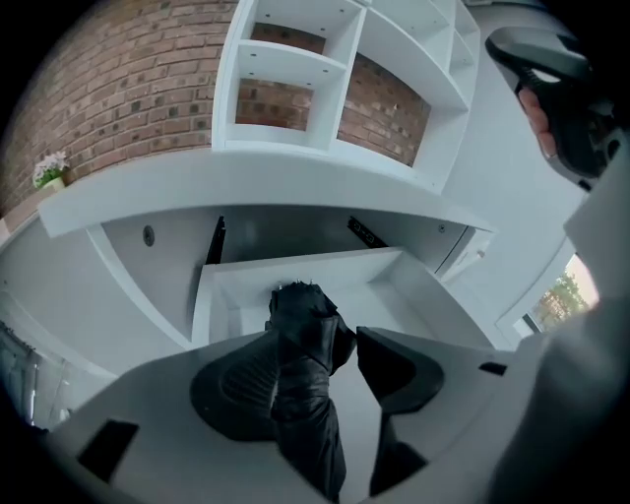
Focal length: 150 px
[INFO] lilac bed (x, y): Not in this picture
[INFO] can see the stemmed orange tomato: No
